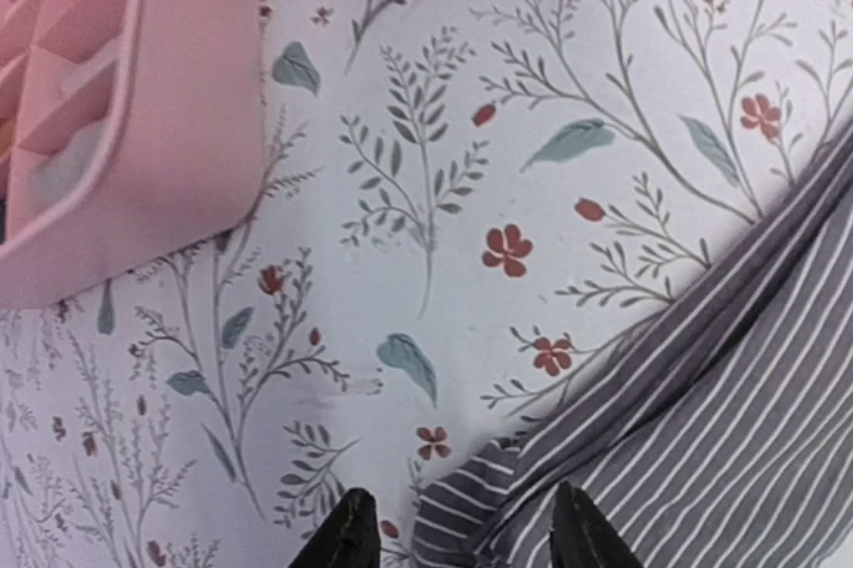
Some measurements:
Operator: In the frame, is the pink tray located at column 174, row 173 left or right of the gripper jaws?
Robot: left
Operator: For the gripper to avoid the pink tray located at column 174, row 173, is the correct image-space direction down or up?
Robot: down
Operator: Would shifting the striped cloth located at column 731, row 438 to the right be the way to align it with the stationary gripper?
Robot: no
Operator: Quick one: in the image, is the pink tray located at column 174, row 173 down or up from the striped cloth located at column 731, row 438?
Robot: up
